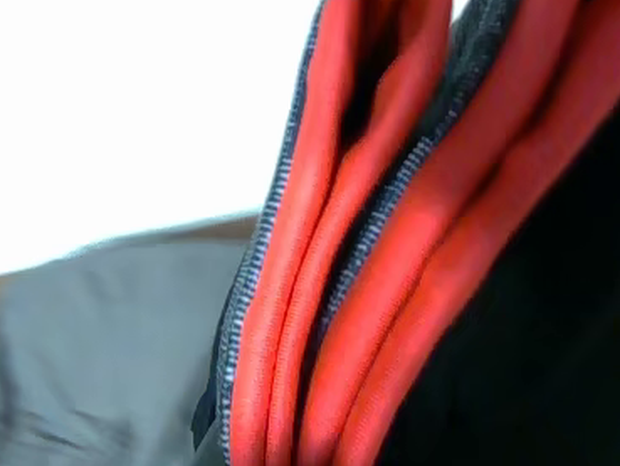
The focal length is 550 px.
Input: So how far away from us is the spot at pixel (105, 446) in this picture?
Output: 36.5 centimeters
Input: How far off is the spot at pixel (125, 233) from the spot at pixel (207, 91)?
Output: 22.1 centimeters
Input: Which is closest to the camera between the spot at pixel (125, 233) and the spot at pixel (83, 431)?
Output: the spot at pixel (83, 431)
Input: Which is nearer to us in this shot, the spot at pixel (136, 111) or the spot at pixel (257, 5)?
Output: the spot at pixel (257, 5)
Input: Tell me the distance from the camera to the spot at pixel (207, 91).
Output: 37.2 centimeters
